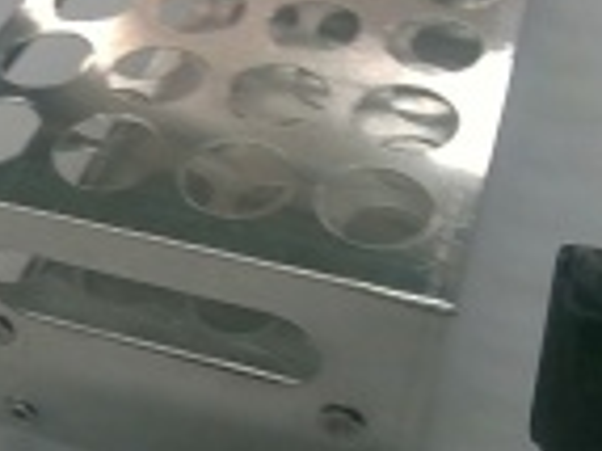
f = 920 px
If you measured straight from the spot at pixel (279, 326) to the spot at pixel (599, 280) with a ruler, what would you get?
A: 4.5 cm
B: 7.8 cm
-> B
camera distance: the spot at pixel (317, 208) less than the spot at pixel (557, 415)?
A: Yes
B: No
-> B
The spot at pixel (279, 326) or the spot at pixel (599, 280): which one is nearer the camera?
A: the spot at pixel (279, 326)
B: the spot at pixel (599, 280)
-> B
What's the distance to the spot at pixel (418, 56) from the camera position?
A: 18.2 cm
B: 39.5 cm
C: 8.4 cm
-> A
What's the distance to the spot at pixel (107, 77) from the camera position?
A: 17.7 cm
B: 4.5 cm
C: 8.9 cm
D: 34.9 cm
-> A
